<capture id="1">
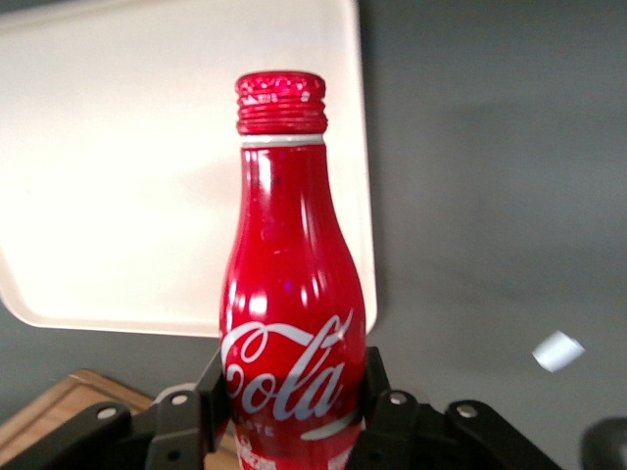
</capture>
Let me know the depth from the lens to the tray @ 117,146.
The tray @ 117,146 appears at a camera distance of 30.4 cm.

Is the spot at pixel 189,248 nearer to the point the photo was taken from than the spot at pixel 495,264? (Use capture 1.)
No.

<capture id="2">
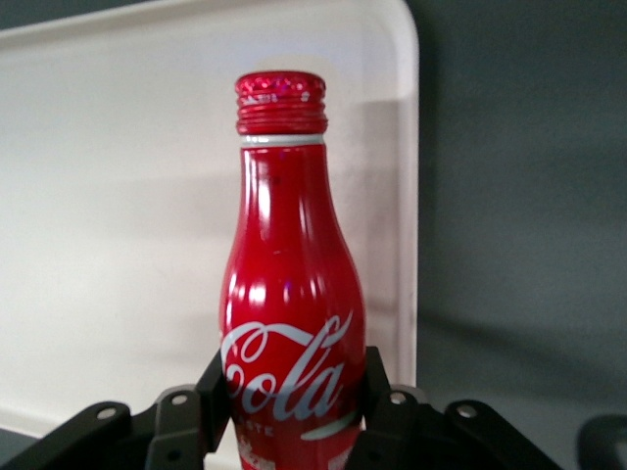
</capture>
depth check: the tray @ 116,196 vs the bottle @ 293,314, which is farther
Checking the tray @ 116,196 against the bottle @ 293,314, the farther from the camera turns out to be the tray.

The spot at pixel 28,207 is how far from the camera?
The spot at pixel 28,207 is at a depth of 24.2 cm.

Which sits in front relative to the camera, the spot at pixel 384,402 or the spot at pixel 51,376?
The nearer to the camera, of the spot at pixel 384,402 and the spot at pixel 51,376, is the spot at pixel 384,402.

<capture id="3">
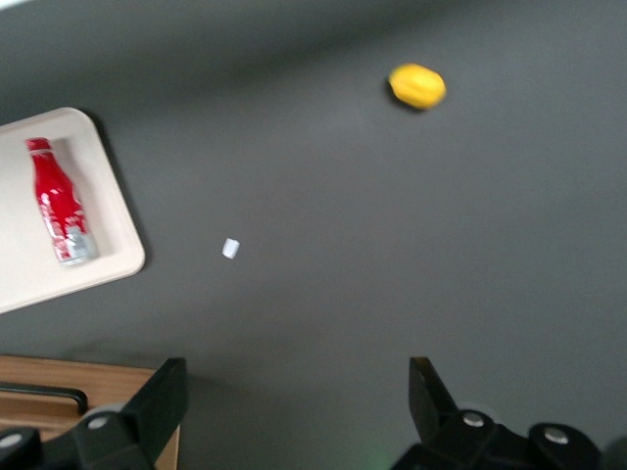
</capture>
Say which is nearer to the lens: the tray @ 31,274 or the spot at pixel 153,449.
Of the tray @ 31,274 and the spot at pixel 153,449, the one in front from the camera's view is the spot at pixel 153,449.

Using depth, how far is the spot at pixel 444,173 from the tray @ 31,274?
From the spot at pixel 444,173 to the tray @ 31,274 it is 67.6 cm.

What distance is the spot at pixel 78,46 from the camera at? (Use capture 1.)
The z-distance from the camera to the spot at pixel 78,46 is 28.5 cm.

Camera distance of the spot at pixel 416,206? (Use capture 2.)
Relative to the camera, the spot at pixel 416,206 sits at a depth of 17.2 cm.

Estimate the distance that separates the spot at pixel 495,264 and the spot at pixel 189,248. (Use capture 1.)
A string stretched from the spot at pixel 495,264 to the spot at pixel 189,248 would measure 24.1 cm.

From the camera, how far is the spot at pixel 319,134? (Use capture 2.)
The spot at pixel 319,134 is at a depth of 11.5 cm.

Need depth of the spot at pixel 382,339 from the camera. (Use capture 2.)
The depth of the spot at pixel 382,339 is 19.1 cm.

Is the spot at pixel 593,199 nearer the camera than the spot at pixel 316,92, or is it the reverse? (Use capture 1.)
Of the spot at pixel 316,92 and the spot at pixel 593,199, the one nearer the lens is the spot at pixel 316,92.

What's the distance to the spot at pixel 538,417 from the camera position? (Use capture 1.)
The camera's distance to the spot at pixel 538,417 comes out to 29.8 cm.

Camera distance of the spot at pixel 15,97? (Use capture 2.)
The spot at pixel 15,97 lies at roughly 22.7 cm from the camera.

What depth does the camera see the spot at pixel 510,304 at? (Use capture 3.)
The spot at pixel 510,304 sits 61.3 cm from the camera.

